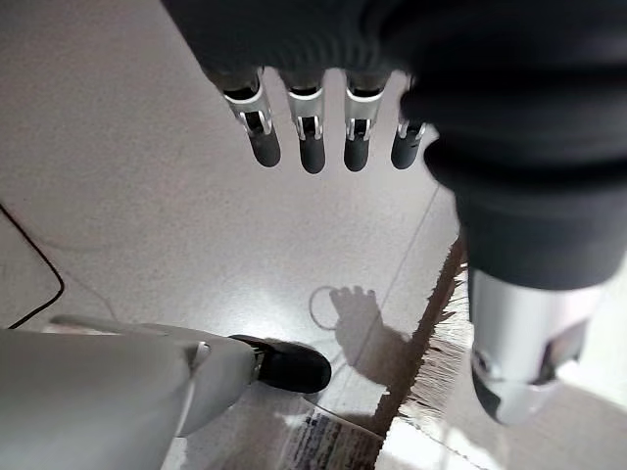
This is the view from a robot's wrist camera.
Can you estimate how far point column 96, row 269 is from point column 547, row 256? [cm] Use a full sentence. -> A string stretched from point column 547, row 256 to point column 96, row 269 would measure 70.7 cm.
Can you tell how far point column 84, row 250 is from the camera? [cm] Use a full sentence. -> Point column 84, row 250 sits 59.6 cm from the camera.
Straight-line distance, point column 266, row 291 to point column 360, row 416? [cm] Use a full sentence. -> The actual distance between point column 266, row 291 and point column 360, row 416 is close to 28.0 cm.
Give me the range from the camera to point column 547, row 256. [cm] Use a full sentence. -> Point column 547, row 256 has a depth from the camera of 7.3 cm.
